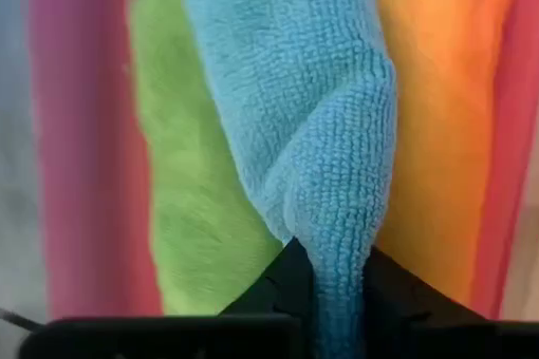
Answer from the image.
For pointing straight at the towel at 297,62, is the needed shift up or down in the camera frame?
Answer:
Up.
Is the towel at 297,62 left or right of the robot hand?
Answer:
Left.
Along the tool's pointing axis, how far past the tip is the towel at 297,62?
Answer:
0.6in.
